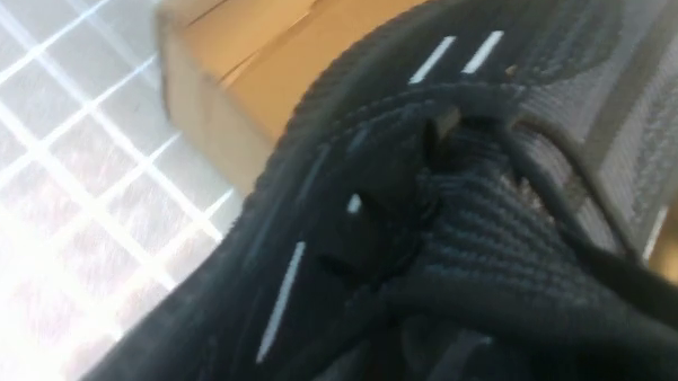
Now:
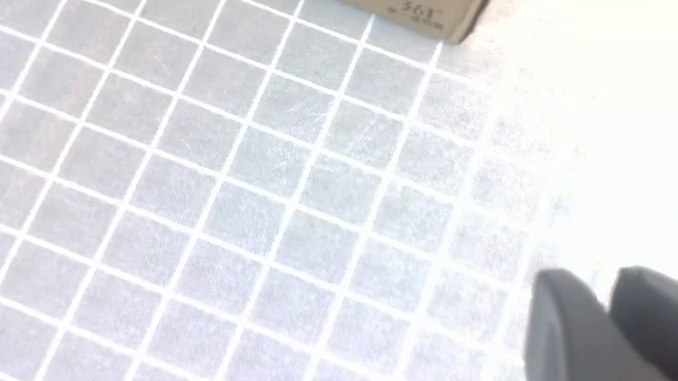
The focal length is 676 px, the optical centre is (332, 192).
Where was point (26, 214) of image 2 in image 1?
out of view
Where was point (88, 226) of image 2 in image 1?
out of view
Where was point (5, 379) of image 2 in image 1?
out of view
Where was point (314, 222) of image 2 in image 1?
out of view
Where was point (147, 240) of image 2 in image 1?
out of view
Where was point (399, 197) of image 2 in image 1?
out of view
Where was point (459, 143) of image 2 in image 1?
out of view
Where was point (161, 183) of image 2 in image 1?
out of view
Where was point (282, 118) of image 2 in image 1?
out of view
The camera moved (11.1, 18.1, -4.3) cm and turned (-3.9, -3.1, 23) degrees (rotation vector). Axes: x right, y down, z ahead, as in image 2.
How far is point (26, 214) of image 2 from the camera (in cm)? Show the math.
In image 1: out of view, so can't triangulate
Estimated depth ≈ 41.7 cm
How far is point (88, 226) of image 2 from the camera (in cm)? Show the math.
In image 1: out of view, so can't triangulate
Estimated depth ≈ 41.6 cm
